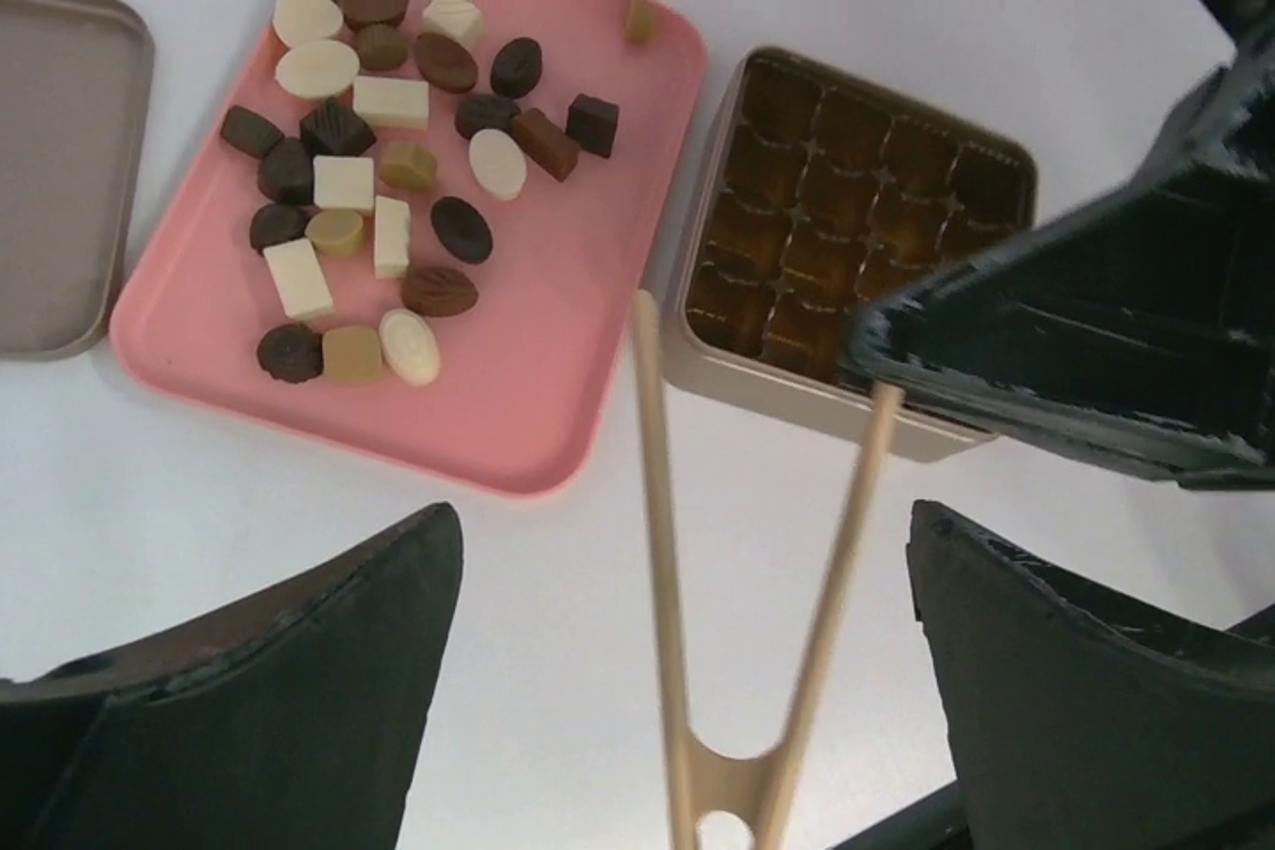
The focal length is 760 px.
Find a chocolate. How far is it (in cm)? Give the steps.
Location: (344, 183)
Edges: (314, 185), (374, 185)
Apparent size = 374 - 314 = 60 px
True size ≈ 2.8 cm
Depth = focal length * true size / apparent size = 760 * 2.8 / 60 = 35.5 cm
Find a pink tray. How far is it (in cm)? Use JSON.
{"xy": [558, 379], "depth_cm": 39.0}
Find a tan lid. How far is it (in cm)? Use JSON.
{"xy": [27, 177], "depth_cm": 34.9}
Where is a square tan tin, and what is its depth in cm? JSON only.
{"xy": [859, 197], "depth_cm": 41.8}
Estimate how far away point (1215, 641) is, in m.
0.082
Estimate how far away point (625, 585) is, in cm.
37.5
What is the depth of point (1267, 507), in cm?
49.2
